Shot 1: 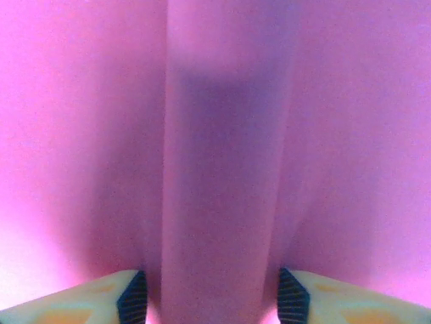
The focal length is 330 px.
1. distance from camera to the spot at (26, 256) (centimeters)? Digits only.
8.9
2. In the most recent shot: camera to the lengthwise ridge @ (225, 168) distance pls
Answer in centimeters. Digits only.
6.8
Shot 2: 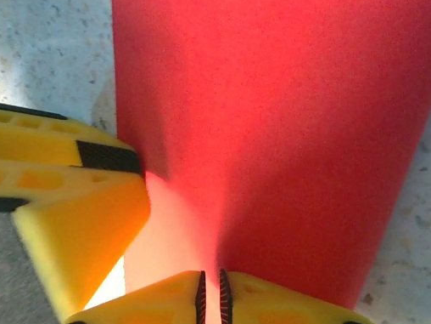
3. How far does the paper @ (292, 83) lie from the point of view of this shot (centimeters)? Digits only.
7.3
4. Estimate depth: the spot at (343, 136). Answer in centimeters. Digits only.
6.9
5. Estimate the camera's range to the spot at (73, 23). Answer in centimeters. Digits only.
12.0
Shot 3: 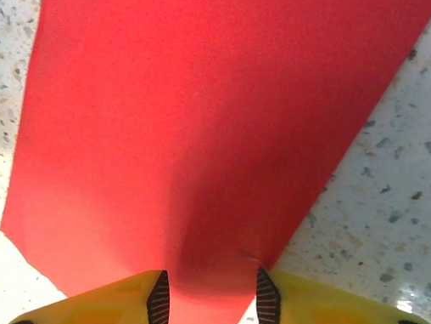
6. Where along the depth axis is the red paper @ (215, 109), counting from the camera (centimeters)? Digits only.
8.9
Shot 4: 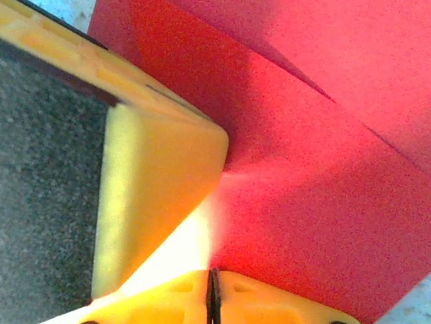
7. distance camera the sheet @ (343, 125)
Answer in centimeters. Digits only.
6.7
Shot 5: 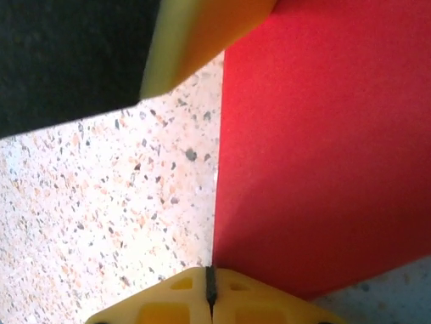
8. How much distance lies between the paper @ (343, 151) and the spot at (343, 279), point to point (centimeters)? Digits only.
2.8
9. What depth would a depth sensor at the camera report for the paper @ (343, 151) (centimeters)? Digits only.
6.4
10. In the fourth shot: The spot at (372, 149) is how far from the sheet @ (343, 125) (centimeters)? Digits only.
0.7
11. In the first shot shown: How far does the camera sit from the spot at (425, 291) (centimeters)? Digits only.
9.3
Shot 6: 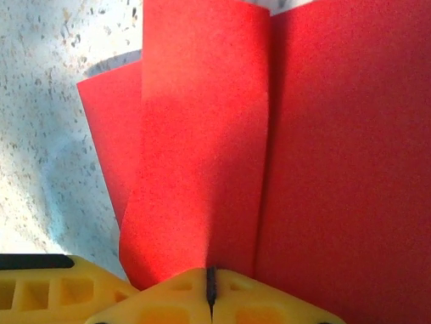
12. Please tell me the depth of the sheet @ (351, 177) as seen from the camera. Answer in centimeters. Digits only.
6.1
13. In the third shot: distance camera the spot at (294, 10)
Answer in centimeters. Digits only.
7.7
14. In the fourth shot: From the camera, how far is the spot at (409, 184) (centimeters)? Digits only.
6.4
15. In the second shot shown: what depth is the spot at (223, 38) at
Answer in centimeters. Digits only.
8.0
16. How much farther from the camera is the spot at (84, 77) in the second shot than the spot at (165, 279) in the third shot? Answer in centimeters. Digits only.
3.4
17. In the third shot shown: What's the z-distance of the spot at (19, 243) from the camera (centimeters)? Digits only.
13.3
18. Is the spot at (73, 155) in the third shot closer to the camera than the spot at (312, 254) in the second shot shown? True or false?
False.
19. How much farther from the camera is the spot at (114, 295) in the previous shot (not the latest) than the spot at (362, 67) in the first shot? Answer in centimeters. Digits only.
5.3
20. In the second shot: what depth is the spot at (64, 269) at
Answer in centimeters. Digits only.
7.7
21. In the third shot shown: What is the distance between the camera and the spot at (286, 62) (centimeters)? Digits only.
8.0
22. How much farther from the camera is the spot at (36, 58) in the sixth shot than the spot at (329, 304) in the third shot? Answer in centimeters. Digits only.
6.1
